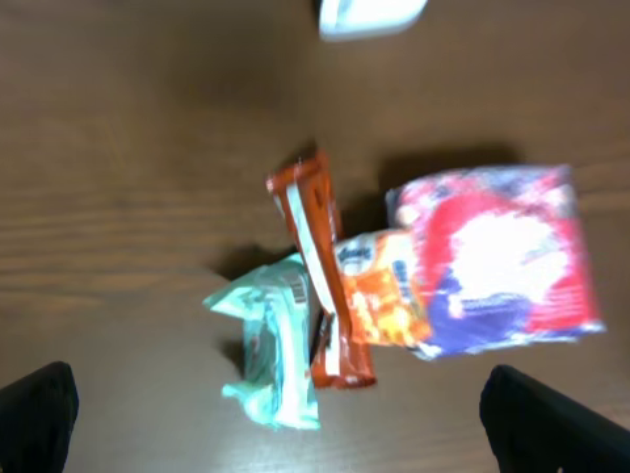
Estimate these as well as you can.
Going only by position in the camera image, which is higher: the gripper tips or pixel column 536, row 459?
The gripper tips are higher in the camera image.
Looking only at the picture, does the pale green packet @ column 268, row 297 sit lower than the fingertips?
No.
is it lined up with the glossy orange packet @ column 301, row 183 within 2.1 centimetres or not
No
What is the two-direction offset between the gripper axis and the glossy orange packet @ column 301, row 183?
It's 0.018 metres to the right and 0.031 metres down.
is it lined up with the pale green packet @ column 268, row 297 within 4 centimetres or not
No
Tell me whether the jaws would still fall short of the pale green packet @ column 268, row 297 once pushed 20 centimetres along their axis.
No
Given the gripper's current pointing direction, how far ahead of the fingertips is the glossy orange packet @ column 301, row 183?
0.230 metres along the approach axis.
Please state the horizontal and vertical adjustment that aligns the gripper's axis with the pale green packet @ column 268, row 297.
In the gripper's frame, pointing the fingers straight at the pale green packet @ column 268, row 297 calls for a shift of 0.005 metres to the left and 0.085 metres down.
